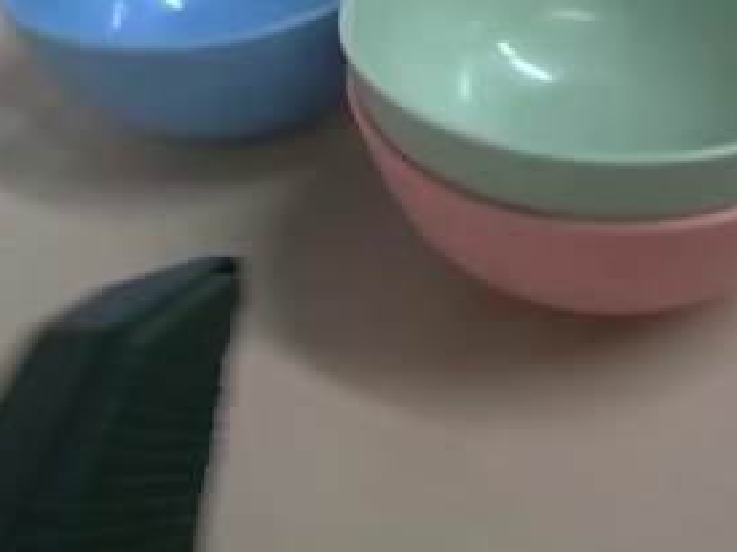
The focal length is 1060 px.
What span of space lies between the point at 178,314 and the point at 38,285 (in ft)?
0.809

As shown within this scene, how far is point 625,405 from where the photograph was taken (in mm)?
256

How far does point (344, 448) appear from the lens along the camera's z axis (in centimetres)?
26.1

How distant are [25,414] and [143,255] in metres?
0.254

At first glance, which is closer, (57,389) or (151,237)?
(57,389)

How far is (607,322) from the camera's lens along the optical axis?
10.79 inches

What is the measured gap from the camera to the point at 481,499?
0.245 m

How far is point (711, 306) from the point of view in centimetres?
27.3

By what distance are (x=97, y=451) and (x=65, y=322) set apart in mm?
13

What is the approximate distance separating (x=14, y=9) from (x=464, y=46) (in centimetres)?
14.0

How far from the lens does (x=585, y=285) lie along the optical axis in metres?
0.252

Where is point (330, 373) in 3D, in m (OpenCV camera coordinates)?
(-0.009, 0.025, 0.277)

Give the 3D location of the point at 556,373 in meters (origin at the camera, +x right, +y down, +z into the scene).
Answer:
(0.047, 0.025, 0.265)

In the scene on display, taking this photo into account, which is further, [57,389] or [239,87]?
[239,87]

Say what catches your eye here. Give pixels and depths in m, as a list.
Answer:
- pink bowl (615, 253): 0.238 m

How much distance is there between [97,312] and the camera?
0.084 meters

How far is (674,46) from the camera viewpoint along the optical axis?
12.49 inches

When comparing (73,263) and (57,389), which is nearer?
(57,389)
